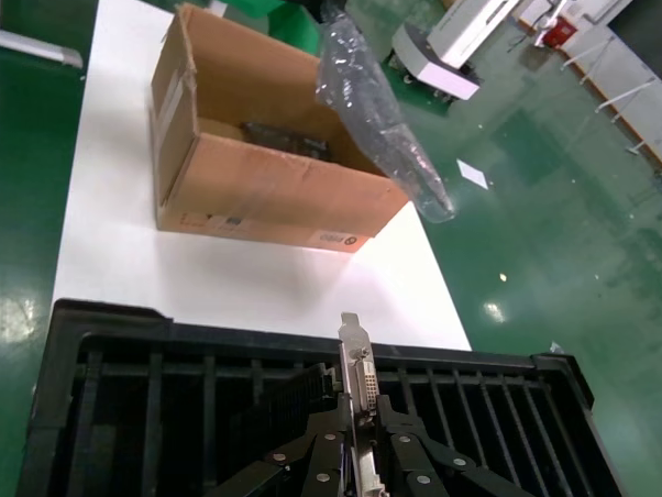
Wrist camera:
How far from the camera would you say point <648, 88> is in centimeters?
605 centimeters
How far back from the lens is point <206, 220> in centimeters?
54 centimeters
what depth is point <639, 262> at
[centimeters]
372 centimeters
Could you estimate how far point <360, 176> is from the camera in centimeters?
53 centimeters
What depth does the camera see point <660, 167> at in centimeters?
609 centimeters
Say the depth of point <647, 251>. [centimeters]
403 centimeters
